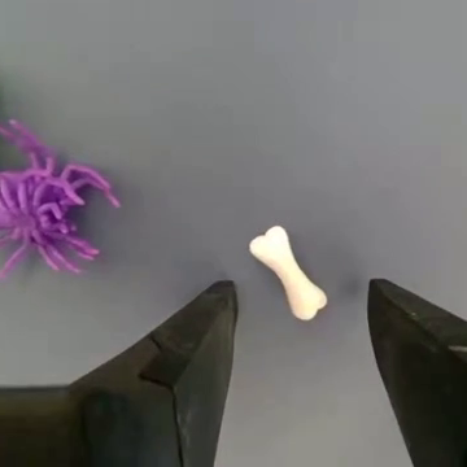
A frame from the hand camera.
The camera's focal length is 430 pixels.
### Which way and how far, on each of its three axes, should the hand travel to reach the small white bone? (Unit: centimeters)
0.2 cm left / 1.0 cm up / 0.2 cm back.

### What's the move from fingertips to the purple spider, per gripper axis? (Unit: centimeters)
5.8 cm left / 2.9 cm up / 1.0 cm back.

